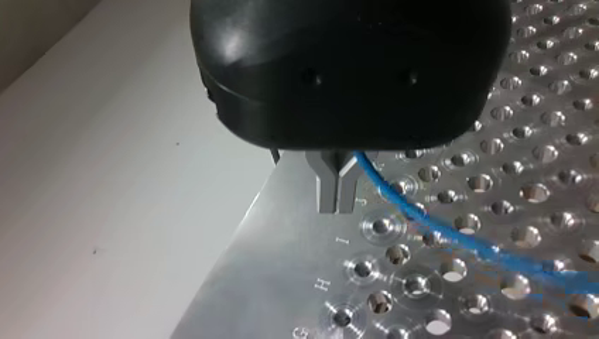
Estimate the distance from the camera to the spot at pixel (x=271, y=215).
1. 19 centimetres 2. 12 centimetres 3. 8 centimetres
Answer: 1.
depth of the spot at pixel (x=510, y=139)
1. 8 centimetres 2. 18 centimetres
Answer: 2.
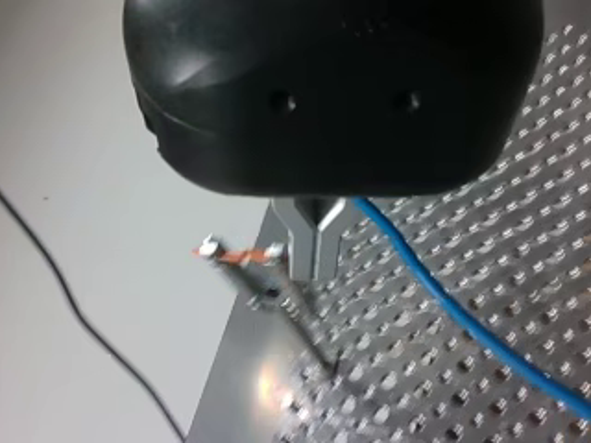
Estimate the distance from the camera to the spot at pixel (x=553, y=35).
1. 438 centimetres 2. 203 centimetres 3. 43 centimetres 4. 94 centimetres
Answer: 3.
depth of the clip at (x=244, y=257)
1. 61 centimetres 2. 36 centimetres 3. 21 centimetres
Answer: 3.
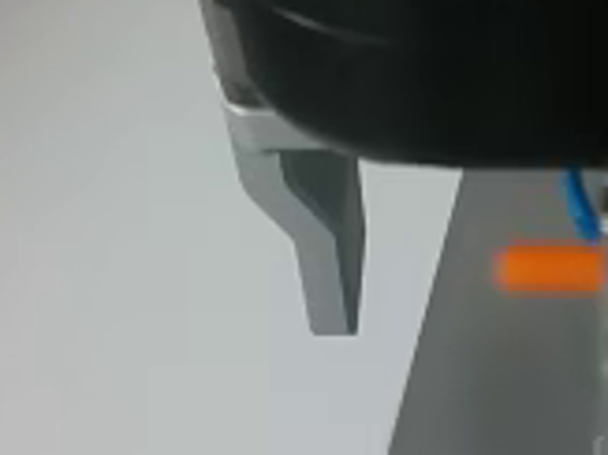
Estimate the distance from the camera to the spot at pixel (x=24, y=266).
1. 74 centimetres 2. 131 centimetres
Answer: 2.
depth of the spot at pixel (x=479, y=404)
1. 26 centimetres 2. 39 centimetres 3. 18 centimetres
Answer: 1.
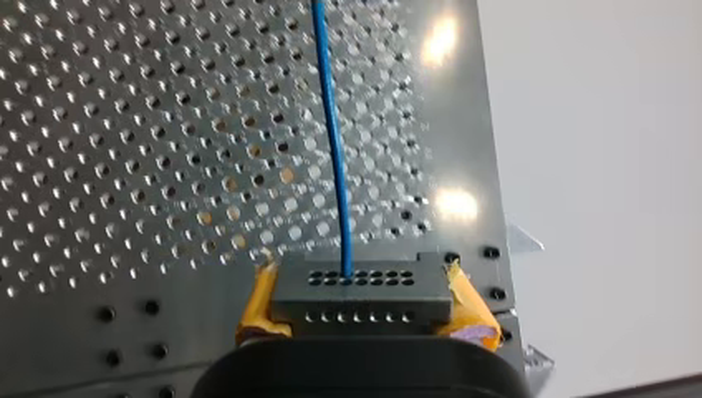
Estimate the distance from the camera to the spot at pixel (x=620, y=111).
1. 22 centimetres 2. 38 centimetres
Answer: 2.
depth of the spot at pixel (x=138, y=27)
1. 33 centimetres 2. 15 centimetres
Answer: 1.
